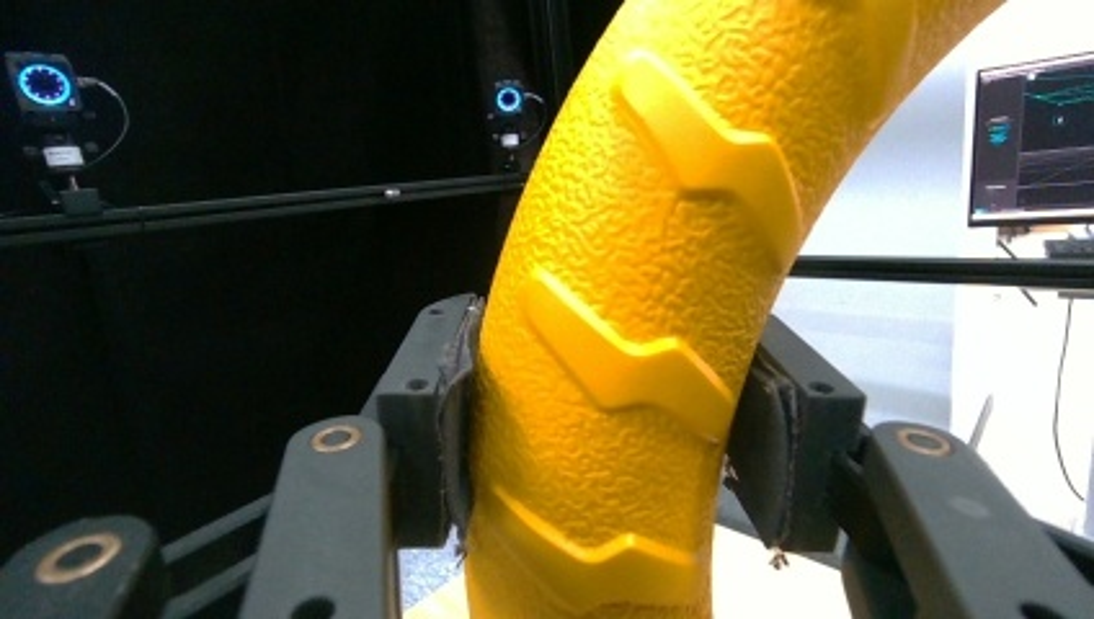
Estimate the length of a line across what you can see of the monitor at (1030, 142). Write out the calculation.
Physical size ≈ 35.6 cm
Edges: (1030, 63), (1030, 223)
Size in the image = 223 − 63 = 160 px
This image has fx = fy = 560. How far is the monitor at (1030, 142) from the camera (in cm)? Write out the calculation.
Distance from the camera = focal length × physical size / size in the image = 560 × 35.6 / 160 = 124.6 cm
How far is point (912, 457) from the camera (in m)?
0.07
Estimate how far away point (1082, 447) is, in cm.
158.5
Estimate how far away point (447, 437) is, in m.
0.07
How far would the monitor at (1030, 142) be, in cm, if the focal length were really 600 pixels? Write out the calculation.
Distance from the camera = focal length × physical size / size in the image = 600 × 35.6 / 160 = 133.5 cm
